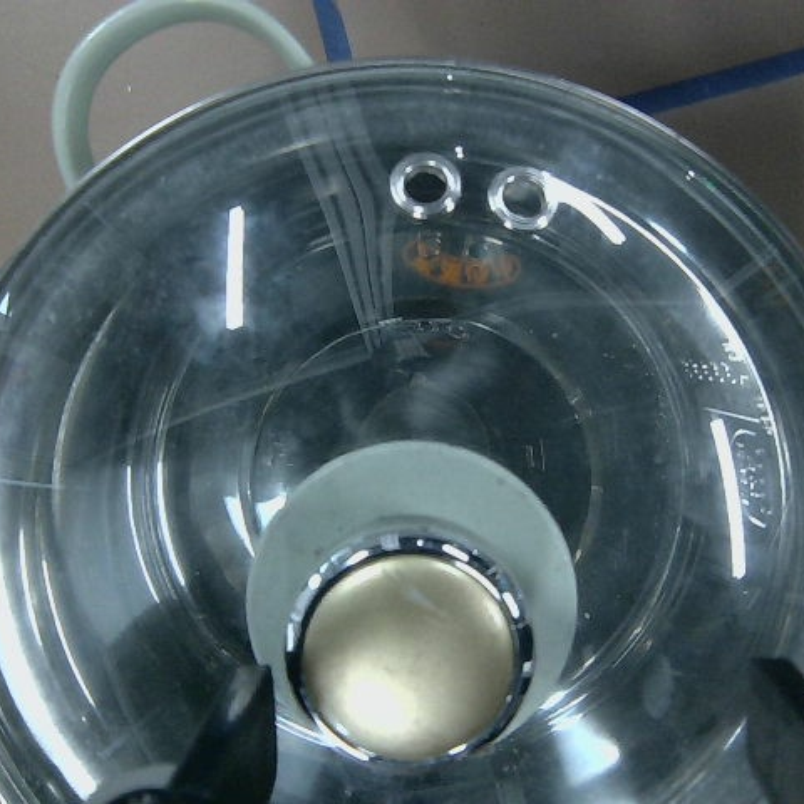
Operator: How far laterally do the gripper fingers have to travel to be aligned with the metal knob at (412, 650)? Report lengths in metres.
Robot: Left 0.018 metres.
